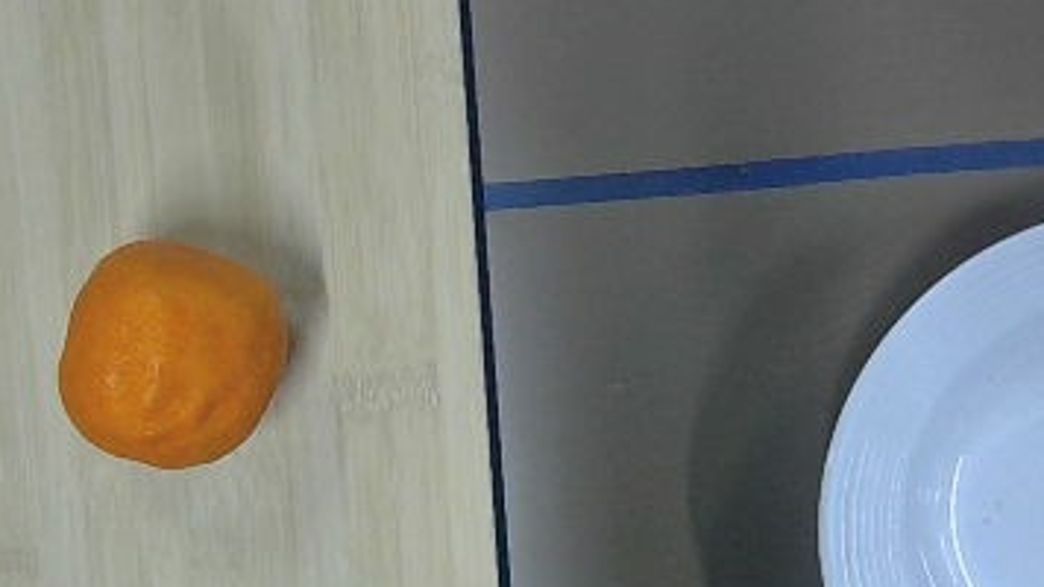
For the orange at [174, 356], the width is 67 millimetres.
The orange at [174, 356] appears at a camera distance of 425 millimetres.
